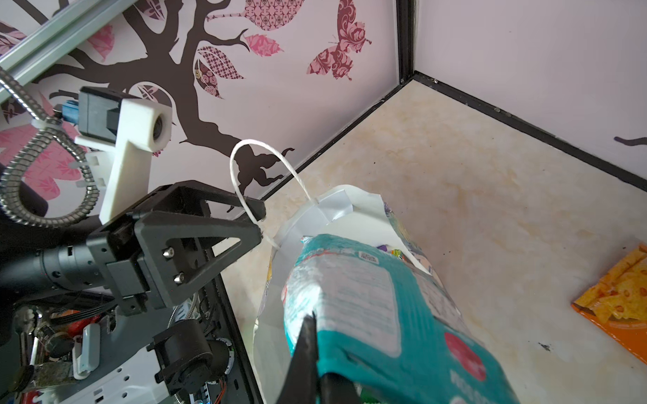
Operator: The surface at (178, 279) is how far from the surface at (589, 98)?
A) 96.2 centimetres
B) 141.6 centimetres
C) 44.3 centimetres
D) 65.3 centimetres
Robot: D)
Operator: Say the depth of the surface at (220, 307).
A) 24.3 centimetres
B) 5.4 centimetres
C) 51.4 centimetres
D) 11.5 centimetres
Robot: C)
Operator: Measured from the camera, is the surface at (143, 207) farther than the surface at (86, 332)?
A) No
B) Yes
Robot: A)
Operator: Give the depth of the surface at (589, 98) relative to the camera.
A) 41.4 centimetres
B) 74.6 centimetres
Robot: A)
